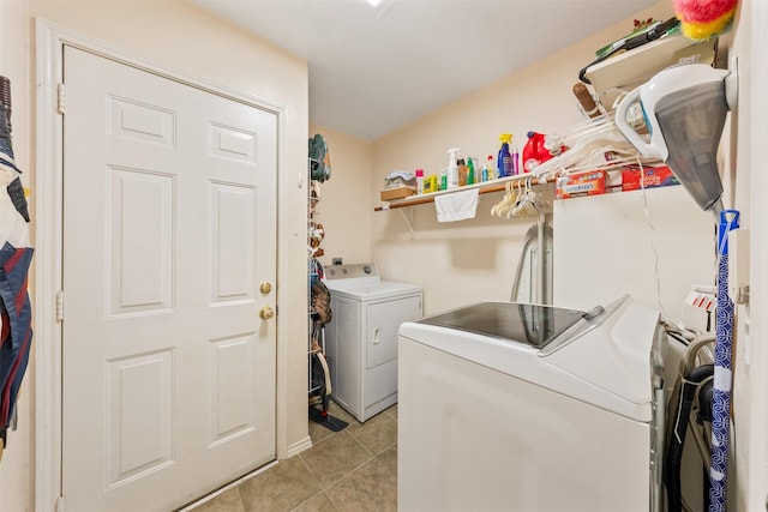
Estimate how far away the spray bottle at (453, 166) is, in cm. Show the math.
Edges: (453, 147), (453, 189)
Physical size ≈ 32.6 cm
Size in pixels = 189 - 147 = 42 px
Focal length ≈ 280 px
Distance = focal length · physical size / size in pixels = 280 · 32.6 / 42 = 217.3 cm
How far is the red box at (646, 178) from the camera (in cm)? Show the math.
Edges: (621, 183), (675, 177)
Physical size ≈ 22.8 cm
Size in pixels = √((675 - 621)² + (183 - 177)²) = 54 px
Distance = focal length · physical size / size in pixels = 280 · 22.8 / 54 = 118.2 cm
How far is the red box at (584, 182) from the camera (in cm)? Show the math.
Edges: (555, 187), (607, 181)
Physical size ≈ 24.6 cm
Size in pixels = √((607 - 555)² + (187 - 181)²) = 52 px
Distance = focal length · physical size / size in pixels = 280 · 24.6 / 52 = 132.5 cm
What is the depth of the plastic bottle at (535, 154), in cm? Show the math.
Edges: (530, 131), (530, 171)
Physical size ≈ 24.8 cm
Size in pixels = 171 - 131 = 40 px
Distance = focal length · physical size / size in pixels = 280 · 24.8 / 40 = 173.6 cm
